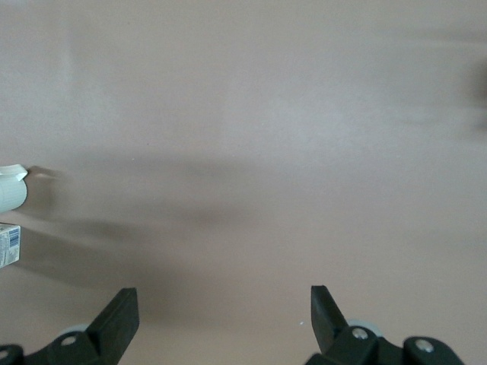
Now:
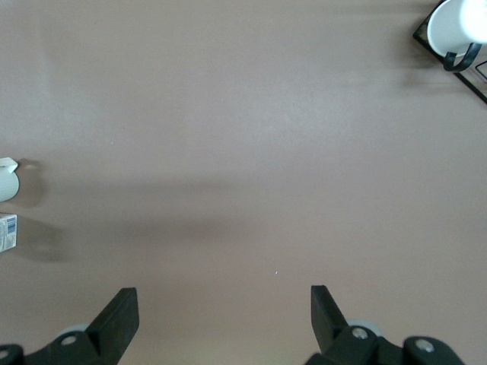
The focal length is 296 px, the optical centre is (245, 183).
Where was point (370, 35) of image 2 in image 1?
[446, 65]
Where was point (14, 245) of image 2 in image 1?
[16, 259]
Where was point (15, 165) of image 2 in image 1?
[25, 173]
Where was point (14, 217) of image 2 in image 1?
[18, 228]
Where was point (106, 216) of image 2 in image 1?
[119, 238]
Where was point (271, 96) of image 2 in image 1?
[320, 124]
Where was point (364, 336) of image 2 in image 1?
on the gripper
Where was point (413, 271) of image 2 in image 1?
[460, 340]
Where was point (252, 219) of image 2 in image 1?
[281, 260]
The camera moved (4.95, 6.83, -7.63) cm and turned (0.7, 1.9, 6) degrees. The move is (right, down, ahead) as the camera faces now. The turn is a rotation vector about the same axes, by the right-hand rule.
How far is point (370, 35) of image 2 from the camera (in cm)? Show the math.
Match in image 1: (446, 65)
Lens distortion: small
With the camera's turn undone = (446, 65) rotated by (-0.7, -1.9, -6) degrees = (418, 52)
Shift in x = 418 - 370 = 48 px
Pixels from centre = 418 - 245 = 173 px
Depth = (focal length * move right - pixels from centre * move ahead) / shift = (296 * 4.95 - 173 * (-7.63)) / 48 = (1465.2 - (-1319.99)) / 48 = 2785.19 / 48 = 58.0 cm
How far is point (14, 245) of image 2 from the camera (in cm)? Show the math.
Match in image 1: (16, 259)
Lens distortion: small
With the camera's turn undone = (16, 259) rotated by (-0.7, -1.9, -6) degrees = (9, 290)
Shift in y = 290 - 245 = 45 px
Pixels from centre = 290 - 183 = 107 px
Depth = (focal length * move down - pixels from centre * move ahead) / shift = (296 * 6.83 - 107 * (-7.63)) / 45 = (2021.68 - (-816.41)) / 45 = 2838.09 / 45 = 63.1 cm
